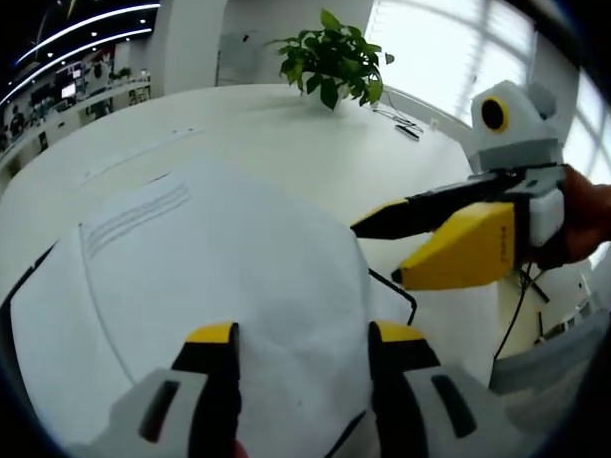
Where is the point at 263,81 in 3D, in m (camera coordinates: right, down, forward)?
(-0.570, -2.008, 2.318)

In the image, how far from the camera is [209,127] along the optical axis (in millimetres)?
370

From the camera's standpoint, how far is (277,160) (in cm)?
30.2

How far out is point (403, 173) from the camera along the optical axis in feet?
1.222

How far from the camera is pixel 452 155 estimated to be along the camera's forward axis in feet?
2.292

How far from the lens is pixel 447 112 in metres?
1.506

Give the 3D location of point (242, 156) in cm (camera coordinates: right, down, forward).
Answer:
(-9.4, -10.9, 29.3)

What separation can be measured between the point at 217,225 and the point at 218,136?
246 millimetres

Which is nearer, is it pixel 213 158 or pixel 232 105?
pixel 213 158

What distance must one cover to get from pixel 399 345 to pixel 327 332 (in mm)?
52

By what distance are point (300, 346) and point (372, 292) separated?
0.072m

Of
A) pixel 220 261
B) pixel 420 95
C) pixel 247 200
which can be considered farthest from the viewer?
pixel 420 95

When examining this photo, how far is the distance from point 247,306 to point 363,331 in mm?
78

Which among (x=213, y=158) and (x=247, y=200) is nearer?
(x=247, y=200)

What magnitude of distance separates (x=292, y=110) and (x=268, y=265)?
1.844ft

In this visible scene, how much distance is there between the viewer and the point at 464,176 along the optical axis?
0.519 metres

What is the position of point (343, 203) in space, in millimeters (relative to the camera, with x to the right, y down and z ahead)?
(46, -31, 253)

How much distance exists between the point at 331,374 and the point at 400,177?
34.7 centimetres

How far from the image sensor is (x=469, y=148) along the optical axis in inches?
59.41

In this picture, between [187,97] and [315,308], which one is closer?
[315,308]

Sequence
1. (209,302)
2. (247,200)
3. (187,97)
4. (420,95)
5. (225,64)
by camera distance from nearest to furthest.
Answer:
(209,302)
(247,200)
(187,97)
(420,95)
(225,64)

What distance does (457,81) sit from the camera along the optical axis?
1.252 meters

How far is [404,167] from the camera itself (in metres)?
0.400
